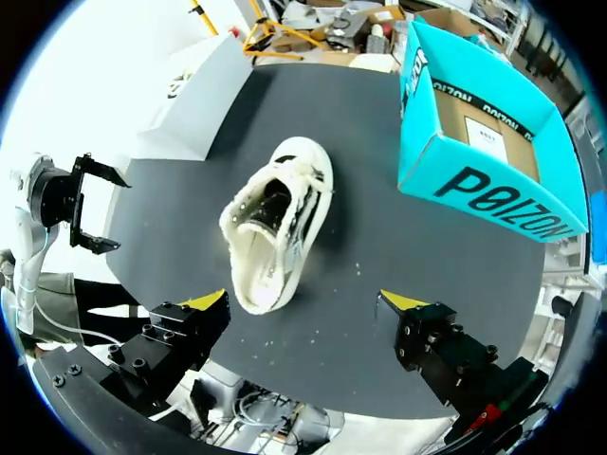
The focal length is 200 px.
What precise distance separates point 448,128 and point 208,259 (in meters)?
0.507

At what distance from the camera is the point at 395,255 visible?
0.266m

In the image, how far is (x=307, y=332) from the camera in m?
0.272

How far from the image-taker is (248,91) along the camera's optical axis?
38.4 centimetres

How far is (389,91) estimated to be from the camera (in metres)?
0.313

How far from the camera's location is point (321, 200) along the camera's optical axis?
26.6 cm

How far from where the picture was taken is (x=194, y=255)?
0.334 meters

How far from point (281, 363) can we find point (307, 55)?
1998 millimetres

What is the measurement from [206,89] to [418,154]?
390 mm

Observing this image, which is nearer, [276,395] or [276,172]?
[276,172]

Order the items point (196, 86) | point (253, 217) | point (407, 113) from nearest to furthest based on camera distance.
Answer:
1. point (253, 217)
2. point (407, 113)
3. point (196, 86)

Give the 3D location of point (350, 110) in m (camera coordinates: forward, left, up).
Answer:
(0.321, -0.085, 0.211)

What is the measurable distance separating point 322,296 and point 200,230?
24.7cm

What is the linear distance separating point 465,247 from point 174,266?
533 millimetres

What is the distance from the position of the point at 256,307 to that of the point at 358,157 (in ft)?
0.892

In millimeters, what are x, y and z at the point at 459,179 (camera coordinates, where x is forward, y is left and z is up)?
(176, -178, 52)

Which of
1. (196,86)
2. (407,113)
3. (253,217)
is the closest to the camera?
(253,217)

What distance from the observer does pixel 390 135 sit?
0.297 m

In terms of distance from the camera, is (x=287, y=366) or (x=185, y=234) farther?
(x=185, y=234)

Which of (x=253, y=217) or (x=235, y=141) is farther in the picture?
(x=235, y=141)

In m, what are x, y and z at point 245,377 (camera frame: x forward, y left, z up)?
(0.275, 0.108, -0.279)

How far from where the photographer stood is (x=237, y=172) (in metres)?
0.344

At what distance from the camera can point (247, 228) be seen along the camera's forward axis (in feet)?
0.712
